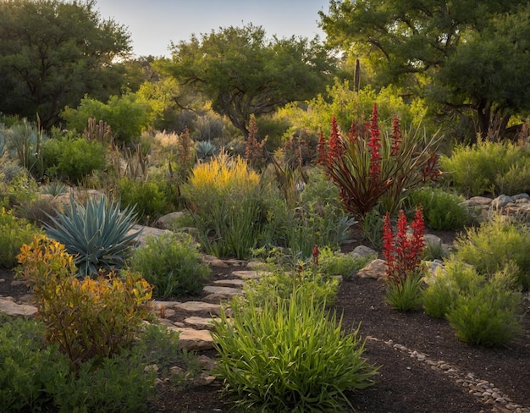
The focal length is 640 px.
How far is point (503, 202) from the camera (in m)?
10.20
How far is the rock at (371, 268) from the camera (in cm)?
636.3
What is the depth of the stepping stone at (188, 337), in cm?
422.7
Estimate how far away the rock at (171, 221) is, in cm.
906.2
